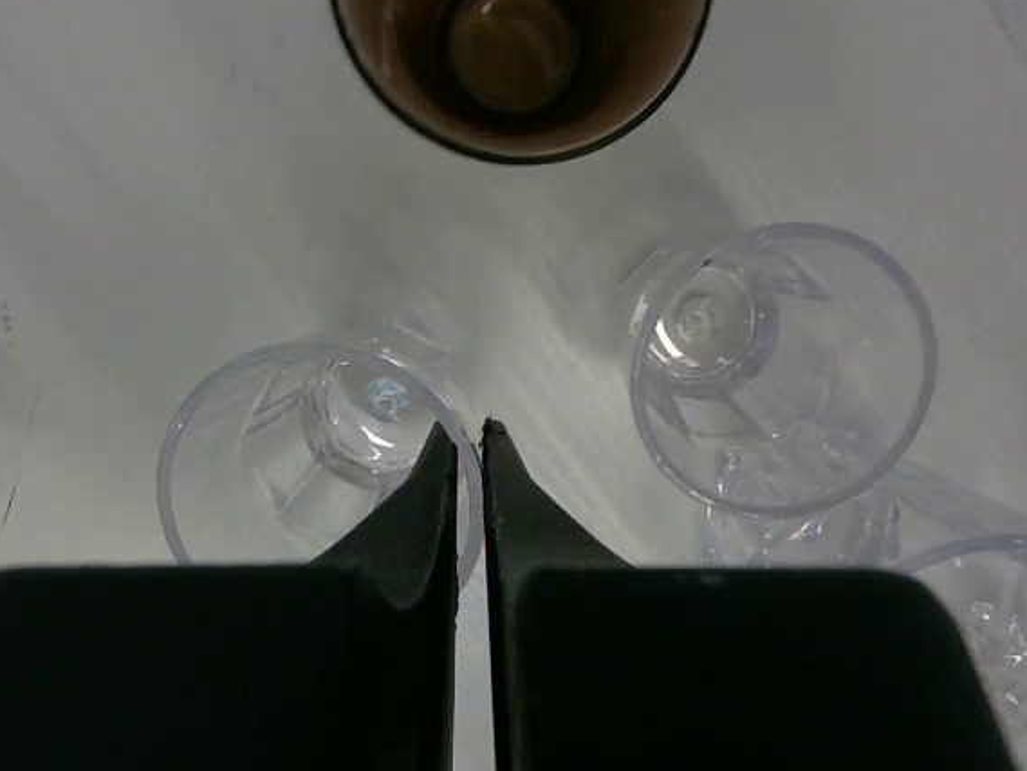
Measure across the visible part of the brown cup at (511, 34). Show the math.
Physical size: about 6.3 cm
Endpoints: (342, 34), (701, 34)
Size in the image = 701 - 342 = 359 px
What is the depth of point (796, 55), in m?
0.199
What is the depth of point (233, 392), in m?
0.215
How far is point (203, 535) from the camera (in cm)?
21.1
